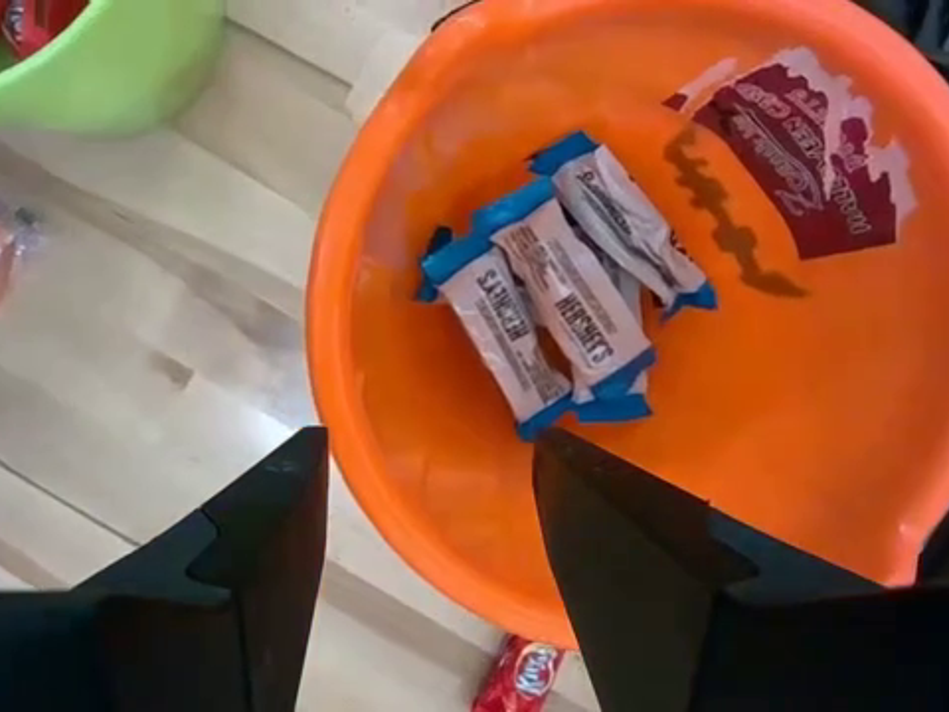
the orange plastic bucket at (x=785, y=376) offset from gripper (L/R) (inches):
right by 4.7
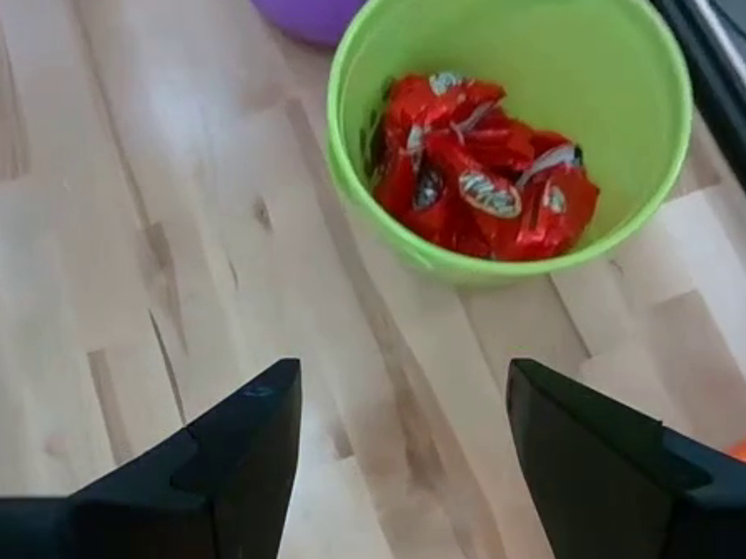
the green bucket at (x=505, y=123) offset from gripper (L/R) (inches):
right by 2.5
